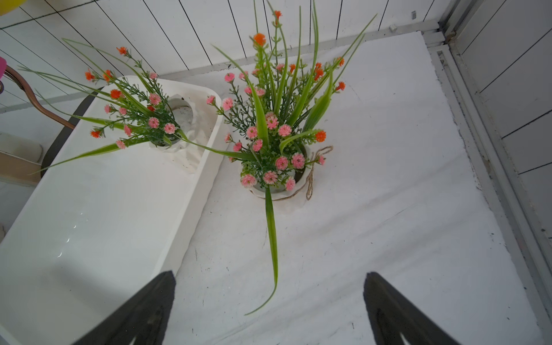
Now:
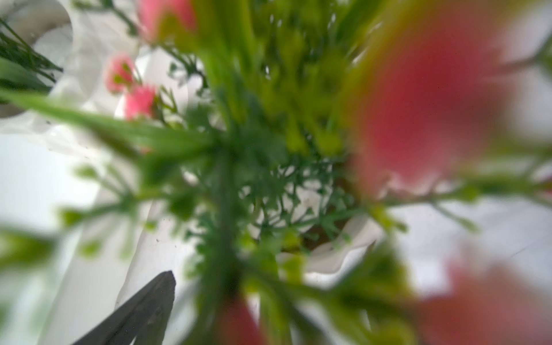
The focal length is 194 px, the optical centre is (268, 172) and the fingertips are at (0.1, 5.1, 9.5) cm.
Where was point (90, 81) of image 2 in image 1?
[195, 134]
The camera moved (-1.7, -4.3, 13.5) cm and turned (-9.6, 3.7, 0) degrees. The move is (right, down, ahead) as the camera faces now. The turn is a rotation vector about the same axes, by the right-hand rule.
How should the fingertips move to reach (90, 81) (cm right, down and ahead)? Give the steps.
Same point in image 1: (195, 134)
Lens distortion: small
With the camera's turn undone = (195, 134) rotated by (9.6, -3.7, 0) degrees = (176, 97)
Shift in x = 176 − 90 = 86 px
Pixels from centre = 176 − 268 = -92 px
Depth = (focal length × move right − pixels from centre × move ahead) ÷ shift = (194 × (-1.7) − (-92) × 13.5) ÷ 86 = (-329.8 − (-1242)) ÷ 86 = 912.2 ÷ 86 = 10.6 cm
Right of the camera ≈ -9.8 cm
Down from the camera ≈ -4.6 cm
From the fingertips = (right, down, depth) − fingertips = (-9.8, -4.6, 10.6) − (0.1, 5.1, 9.5) = (-9.9, -9.7, 1.1) cm
Between the fingers? no
